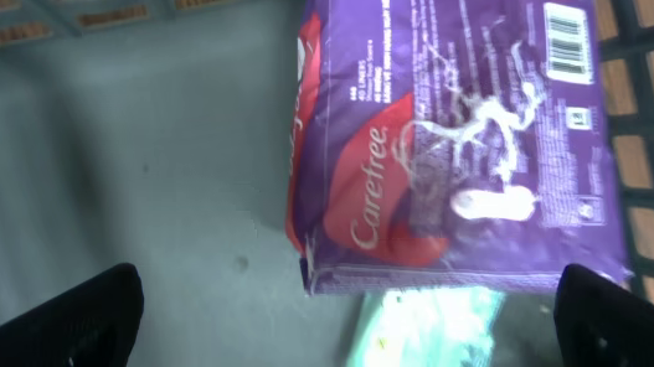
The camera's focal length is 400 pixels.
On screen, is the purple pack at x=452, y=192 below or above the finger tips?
Above.

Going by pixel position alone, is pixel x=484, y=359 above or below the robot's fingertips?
Below.

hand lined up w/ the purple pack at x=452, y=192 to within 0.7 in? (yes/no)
No.

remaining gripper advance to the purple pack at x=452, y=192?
40 mm.

